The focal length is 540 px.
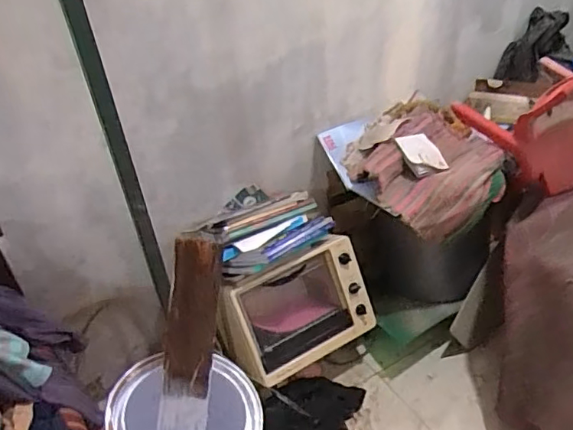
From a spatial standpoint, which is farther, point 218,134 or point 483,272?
point 483,272

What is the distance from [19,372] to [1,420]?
88mm

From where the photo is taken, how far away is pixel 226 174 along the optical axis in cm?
155.4

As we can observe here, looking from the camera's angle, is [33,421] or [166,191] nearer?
[33,421]

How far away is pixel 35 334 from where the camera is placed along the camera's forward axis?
1.284m

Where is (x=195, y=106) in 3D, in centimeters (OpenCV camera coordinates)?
(-23.4, -27.9, 142.2)

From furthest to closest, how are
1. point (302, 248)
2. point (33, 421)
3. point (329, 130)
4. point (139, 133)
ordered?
point (329, 130) → point (302, 248) → point (139, 133) → point (33, 421)

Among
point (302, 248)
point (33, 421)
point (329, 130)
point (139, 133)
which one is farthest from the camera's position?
point (329, 130)

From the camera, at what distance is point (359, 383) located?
1.681 metres

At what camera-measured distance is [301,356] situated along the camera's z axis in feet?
5.069

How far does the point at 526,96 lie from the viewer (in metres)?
1.849

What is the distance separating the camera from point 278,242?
1464mm

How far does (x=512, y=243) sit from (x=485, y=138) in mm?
375

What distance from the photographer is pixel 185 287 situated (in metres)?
0.387

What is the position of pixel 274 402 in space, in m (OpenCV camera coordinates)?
(-0.035, 0.543, 1.551)

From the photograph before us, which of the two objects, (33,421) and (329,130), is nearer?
(33,421)

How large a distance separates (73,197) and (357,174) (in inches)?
31.30

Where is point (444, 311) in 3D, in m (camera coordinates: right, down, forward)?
(0.510, 0.310, 1.723)

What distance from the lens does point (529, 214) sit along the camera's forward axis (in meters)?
1.465

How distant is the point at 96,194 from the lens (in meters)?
1.345

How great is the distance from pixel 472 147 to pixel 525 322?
552 mm

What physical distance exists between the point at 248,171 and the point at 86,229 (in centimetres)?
47.0

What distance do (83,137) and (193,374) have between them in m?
0.998
